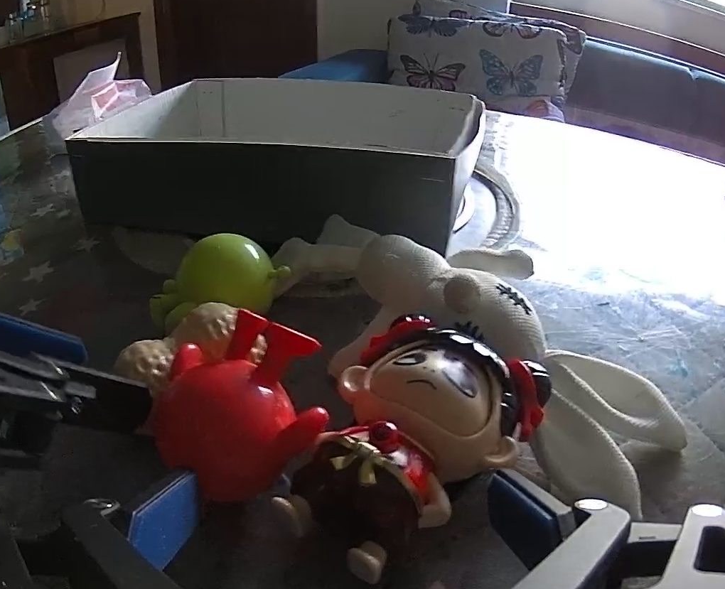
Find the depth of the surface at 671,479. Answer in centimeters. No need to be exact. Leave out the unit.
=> 19
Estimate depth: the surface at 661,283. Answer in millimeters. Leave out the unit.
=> 318
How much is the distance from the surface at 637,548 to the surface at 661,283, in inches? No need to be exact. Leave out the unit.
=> 11
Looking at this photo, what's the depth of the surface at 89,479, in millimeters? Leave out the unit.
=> 182
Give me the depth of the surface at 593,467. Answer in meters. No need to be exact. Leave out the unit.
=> 0.17
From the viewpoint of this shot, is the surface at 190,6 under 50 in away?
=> no
